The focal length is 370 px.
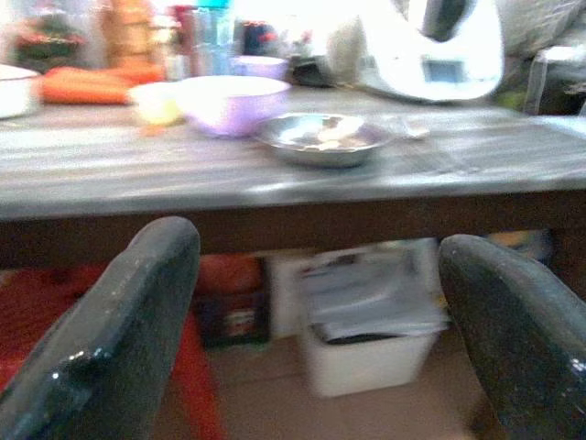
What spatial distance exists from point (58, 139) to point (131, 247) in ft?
1.546

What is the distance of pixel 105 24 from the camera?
77.1 centimetres

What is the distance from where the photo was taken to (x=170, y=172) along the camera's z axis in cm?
38.3

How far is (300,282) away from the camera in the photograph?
896 mm

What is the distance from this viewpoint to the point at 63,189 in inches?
13.34

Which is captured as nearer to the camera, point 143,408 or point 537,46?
point 143,408

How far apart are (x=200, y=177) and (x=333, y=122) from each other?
21.3 cm

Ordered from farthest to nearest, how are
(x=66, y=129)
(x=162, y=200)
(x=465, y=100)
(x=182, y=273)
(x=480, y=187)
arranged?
(x=465, y=100)
(x=66, y=129)
(x=480, y=187)
(x=162, y=200)
(x=182, y=273)

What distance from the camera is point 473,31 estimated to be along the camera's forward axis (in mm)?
833

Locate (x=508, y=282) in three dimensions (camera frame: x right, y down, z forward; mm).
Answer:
(42, 12, 73)

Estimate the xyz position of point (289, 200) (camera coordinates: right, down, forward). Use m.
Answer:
(-0.006, -0.019, 0.369)

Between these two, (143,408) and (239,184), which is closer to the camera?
(143,408)

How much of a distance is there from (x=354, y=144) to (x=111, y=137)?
0.313 m

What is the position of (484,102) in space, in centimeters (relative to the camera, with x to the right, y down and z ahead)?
(43.6, -27.1, 85.9)

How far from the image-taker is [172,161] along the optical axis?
0.412m

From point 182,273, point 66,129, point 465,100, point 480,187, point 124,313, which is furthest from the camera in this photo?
point 465,100

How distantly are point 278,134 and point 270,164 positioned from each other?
0.079 meters

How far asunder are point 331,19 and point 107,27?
0.498m

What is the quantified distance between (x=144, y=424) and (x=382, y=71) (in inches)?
32.54

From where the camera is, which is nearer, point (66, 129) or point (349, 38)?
point (66, 129)

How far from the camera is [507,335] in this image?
0.236ft

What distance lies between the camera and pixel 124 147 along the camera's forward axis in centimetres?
44.6

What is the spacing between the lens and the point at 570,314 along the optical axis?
0.202 ft
